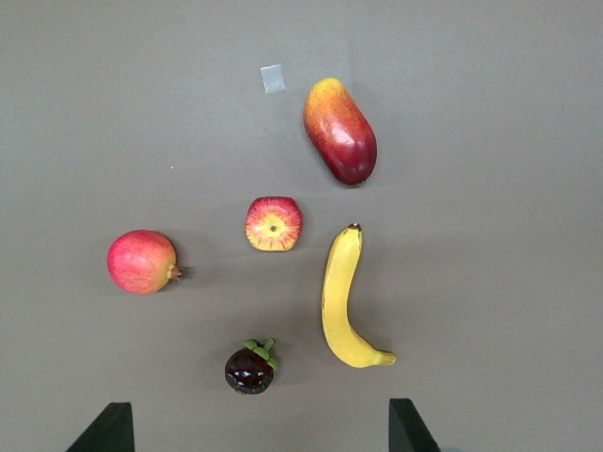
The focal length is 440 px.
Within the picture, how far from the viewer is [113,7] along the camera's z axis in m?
0.511

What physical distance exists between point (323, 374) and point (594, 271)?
14.52 inches

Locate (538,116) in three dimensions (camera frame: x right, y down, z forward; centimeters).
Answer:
(28.0, -12.8, 52.3)

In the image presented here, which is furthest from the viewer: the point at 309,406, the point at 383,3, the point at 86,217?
the point at 309,406

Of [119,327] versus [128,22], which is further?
[119,327]

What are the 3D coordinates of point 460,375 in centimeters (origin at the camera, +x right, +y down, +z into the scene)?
(21.2, 20.0, 57.2)

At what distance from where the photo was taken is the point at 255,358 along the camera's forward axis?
53.2cm

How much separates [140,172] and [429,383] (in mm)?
465

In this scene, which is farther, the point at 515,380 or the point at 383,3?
the point at 515,380

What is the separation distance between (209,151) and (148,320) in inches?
9.39

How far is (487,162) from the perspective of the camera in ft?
1.743

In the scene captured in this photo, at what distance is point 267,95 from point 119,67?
0.182 m

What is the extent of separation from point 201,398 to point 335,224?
303 millimetres

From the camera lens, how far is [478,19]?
0.509 meters

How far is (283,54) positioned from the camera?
1.695 ft

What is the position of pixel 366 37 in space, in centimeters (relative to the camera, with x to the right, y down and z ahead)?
(7.5, -21.8, 51.3)

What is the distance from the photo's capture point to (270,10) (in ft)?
1.673

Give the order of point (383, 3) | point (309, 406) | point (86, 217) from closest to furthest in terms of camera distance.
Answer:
point (383, 3), point (86, 217), point (309, 406)

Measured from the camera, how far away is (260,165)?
1.758 feet

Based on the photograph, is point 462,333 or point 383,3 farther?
point 462,333

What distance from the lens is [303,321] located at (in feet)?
1.852

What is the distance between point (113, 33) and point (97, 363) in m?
0.425

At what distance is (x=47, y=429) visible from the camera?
1.953 feet
